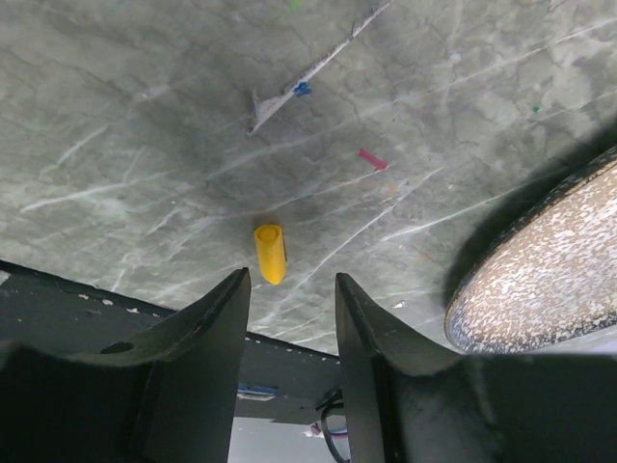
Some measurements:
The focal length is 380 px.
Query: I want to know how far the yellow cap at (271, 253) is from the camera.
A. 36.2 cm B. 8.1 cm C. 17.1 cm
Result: C.
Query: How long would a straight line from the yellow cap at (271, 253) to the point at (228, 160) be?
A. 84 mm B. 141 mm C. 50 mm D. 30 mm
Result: C.
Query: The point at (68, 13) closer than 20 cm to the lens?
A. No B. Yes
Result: B.
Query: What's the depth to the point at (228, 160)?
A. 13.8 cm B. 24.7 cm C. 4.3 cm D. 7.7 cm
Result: A.
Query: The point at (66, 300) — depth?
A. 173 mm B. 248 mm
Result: A.
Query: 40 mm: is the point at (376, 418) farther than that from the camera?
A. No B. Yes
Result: B.
